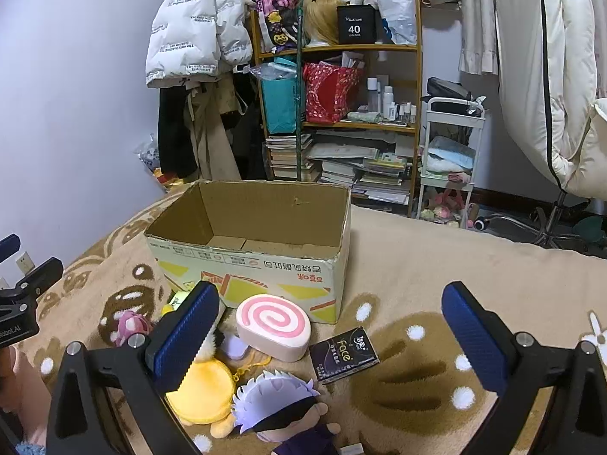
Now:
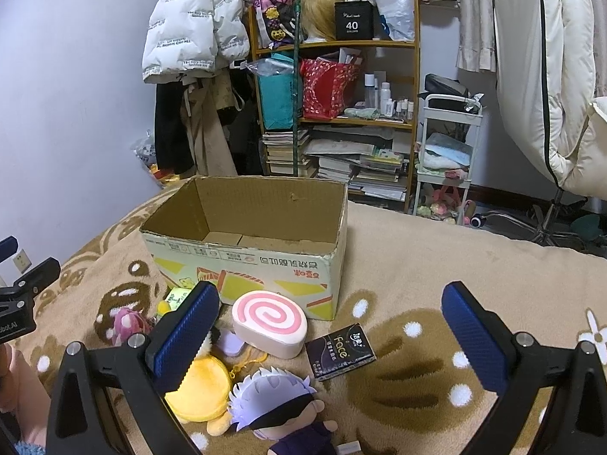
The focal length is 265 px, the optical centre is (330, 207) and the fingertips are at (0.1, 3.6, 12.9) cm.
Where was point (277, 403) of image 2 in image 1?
[280, 405]
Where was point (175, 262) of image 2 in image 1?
[179, 266]
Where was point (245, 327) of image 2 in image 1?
[249, 331]
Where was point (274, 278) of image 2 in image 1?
[278, 282]
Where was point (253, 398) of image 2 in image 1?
[256, 400]
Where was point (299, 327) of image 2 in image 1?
[303, 330]
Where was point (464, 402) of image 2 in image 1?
[466, 405]
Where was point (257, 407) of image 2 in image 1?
[260, 409]
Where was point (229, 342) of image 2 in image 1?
[233, 345]
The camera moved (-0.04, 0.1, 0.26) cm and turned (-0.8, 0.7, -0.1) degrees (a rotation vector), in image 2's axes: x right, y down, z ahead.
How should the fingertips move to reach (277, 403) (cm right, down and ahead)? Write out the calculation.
Match in image 1: (280, 405)
Lens distortion: too large to triangulate
Depth ≈ 17.8 cm
Right of the camera ≈ -4.5 cm
Down from the camera ≈ 16.8 cm
From the fingertips = (right, down, depth) - fingertips = (-4.5, 16.8, 17.8) - (0.1, 3.6, 12.9) = (-4.6, 13.2, 4.9) cm
Would closing now pinch that exact spot? no
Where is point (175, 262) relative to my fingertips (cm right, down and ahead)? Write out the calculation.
Match in image 1: (179, 266)
Lens distortion: too large to triangulate
Depth ≈ 28.0 cm
Right of the camera ≈ -19.0 cm
Down from the camera ≈ 6.8 cm
From the fingertips = (right, down, depth) - fingertips = (-19.0, 6.8, 28.0) - (0.1, 3.6, 12.9) = (-19.1, 3.2, 15.1) cm
Would closing now pinch that exact spot? no
